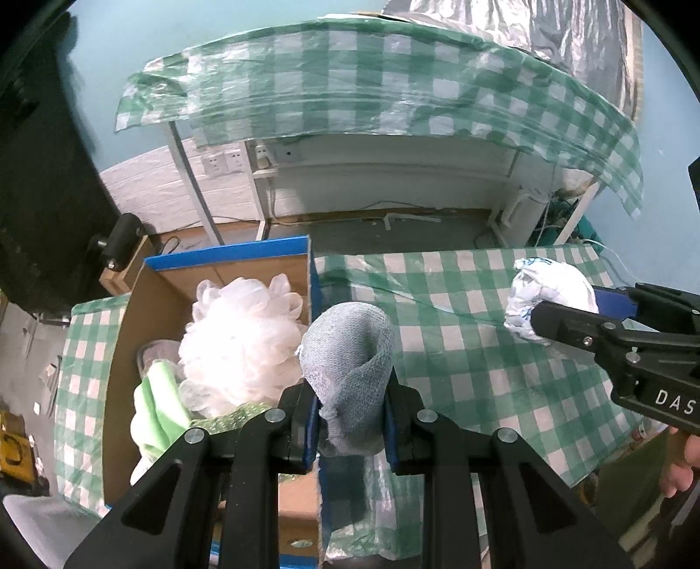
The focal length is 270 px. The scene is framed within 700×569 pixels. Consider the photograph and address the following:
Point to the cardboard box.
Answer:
(218, 276)

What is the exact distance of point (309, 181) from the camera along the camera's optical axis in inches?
32.81

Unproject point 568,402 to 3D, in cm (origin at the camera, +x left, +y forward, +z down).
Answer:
(-32.0, 26.9, 15.7)

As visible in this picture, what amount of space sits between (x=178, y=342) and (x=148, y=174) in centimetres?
82.1

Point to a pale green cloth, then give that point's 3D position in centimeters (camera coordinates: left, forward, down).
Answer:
(160, 406), at (16.1, 17.3, 9.6)

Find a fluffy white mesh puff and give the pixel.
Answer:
(242,345)

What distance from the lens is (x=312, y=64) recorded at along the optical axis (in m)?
0.244

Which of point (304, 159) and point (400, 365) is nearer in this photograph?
point (400, 365)

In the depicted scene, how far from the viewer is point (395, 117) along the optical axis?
0.298 metres

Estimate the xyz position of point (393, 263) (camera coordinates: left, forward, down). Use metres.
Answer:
(-0.064, 0.379, -0.045)

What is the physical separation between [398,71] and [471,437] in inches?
14.99

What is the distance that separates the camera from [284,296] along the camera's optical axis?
0.251 meters

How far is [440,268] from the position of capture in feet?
1.249

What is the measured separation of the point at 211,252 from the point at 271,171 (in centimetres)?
59.9

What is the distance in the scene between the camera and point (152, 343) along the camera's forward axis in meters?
0.257

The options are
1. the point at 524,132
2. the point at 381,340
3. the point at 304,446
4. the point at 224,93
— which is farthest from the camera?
the point at 524,132

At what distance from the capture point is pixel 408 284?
14.47 inches

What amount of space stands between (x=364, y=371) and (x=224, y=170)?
2.949 ft

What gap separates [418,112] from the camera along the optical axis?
0.291 m

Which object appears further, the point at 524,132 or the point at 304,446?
the point at 524,132

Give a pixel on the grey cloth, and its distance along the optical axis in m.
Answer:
(350, 373), 0.085 m
